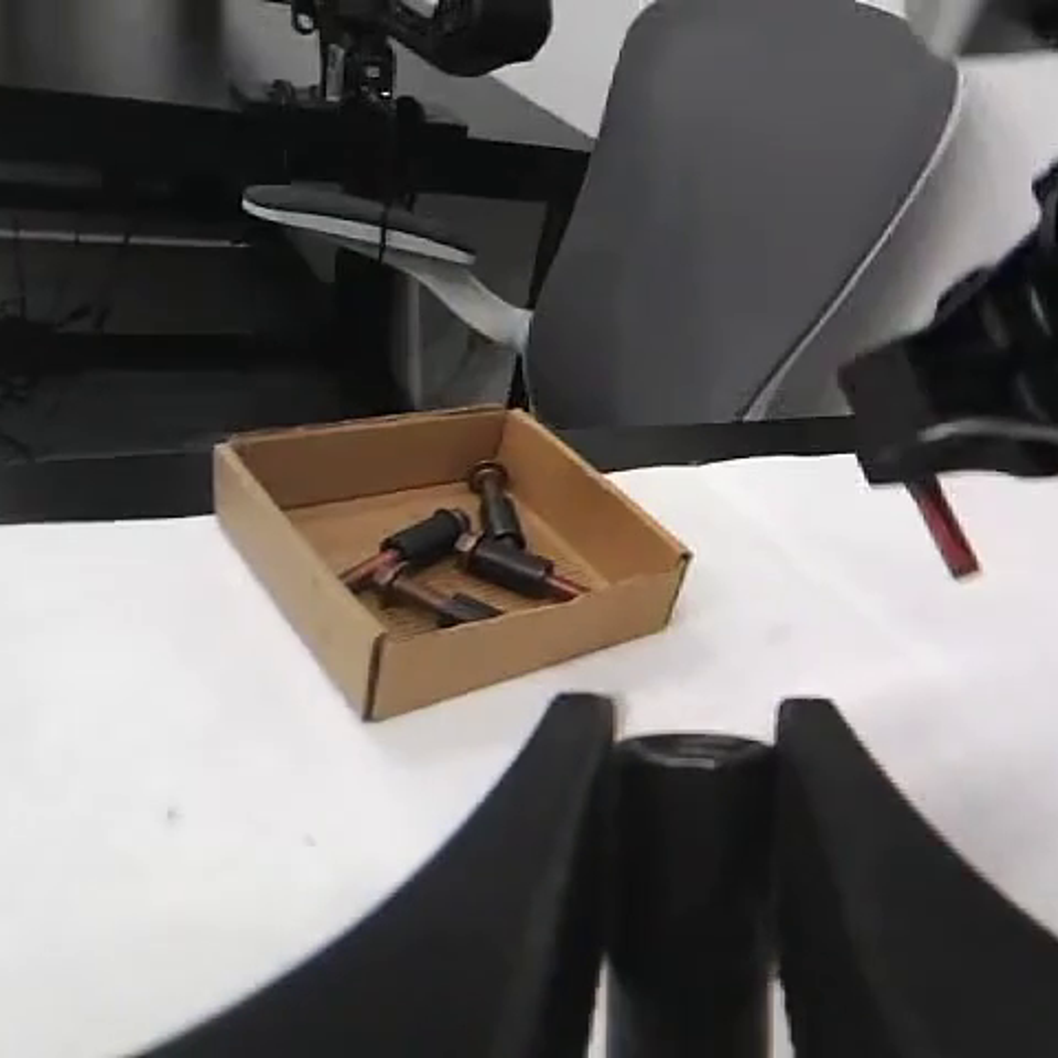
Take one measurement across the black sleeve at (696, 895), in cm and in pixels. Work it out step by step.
True size ≈ 1.5 cm
Endpoints: (613, 895), (774, 895)
Size in the image = 774 - 613 = 161 px
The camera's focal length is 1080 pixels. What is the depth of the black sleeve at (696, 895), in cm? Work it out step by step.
Distance from the camera = focal length × true size / size in the image = 1080 × 1.5 / 161 = 10.1 cm
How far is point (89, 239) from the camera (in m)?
2.641
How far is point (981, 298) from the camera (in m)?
0.234
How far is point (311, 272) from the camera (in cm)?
250.0
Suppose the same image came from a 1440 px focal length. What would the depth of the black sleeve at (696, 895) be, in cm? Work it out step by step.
Distance from the camera = focal length × true size / size in the image = 1440 × 1.5 / 161 = 13.4 cm
